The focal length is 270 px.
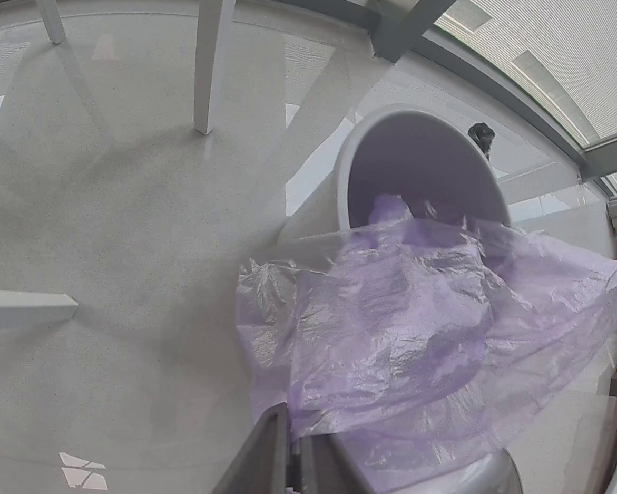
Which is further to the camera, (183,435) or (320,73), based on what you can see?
(320,73)

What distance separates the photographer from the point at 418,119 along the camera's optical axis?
0.248 metres

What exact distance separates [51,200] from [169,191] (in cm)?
17.5

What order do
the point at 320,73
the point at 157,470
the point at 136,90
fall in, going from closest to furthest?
the point at 157,470, the point at 136,90, the point at 320,73

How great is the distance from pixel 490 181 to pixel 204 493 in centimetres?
55.0

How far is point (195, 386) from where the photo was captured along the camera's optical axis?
0.321m

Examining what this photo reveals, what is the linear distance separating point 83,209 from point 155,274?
5.55 inches

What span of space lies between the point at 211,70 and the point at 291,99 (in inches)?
8.69

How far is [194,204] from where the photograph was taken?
36.6cm

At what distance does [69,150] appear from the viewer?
11.98 inches

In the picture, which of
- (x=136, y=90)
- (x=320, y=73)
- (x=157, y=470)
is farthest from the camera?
(x=320, y=73)

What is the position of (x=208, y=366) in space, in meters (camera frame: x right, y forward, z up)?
(-0.134, 0.334, -0.161)

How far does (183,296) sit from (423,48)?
80.9cm

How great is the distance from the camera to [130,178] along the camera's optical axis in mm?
336

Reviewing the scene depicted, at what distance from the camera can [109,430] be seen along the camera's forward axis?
0.852ft

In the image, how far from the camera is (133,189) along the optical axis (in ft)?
1.100

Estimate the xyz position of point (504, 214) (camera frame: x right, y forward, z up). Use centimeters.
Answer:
(21.8, 26.9, 3.8)

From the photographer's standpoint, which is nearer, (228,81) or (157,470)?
(157,470)

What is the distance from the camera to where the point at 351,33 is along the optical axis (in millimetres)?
560

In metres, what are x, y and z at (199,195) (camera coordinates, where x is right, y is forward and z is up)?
(-0.155, 0.371, 0.076)

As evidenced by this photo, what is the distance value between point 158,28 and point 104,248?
0.418 m

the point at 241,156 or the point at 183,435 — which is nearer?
the point at 183,435

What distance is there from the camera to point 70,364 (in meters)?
0.259
